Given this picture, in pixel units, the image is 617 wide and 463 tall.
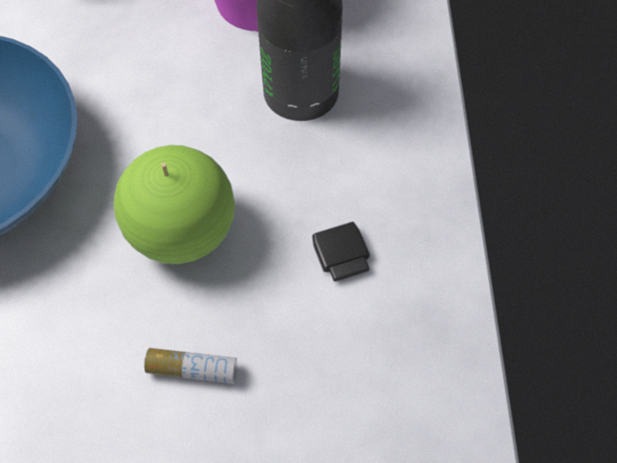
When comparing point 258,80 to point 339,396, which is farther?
point 258,80

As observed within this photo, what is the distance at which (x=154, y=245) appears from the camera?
1.511 ft

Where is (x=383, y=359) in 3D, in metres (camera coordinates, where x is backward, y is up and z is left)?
(-0.472, -0.073, -0.043)

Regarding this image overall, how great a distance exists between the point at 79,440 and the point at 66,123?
194mm

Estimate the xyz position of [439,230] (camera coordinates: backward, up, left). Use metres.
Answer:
(-0.513, 0.001, -0.080)

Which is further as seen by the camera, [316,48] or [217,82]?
[217,82]

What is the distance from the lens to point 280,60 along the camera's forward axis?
503 mm

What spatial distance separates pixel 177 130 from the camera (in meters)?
0.55

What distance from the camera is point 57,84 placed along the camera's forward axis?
52.4 cm

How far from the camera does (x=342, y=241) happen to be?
50.0cm

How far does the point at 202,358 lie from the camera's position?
1.505 feet

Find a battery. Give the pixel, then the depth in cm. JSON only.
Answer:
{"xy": [190, 365], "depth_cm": 45.7}

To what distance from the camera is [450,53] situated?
580 millimetres

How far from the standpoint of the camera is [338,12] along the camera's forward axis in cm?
48.9

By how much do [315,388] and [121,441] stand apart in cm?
10.9

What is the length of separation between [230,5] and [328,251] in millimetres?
192

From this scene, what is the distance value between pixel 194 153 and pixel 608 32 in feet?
4.55

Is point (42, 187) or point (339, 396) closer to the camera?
point (339, 396)
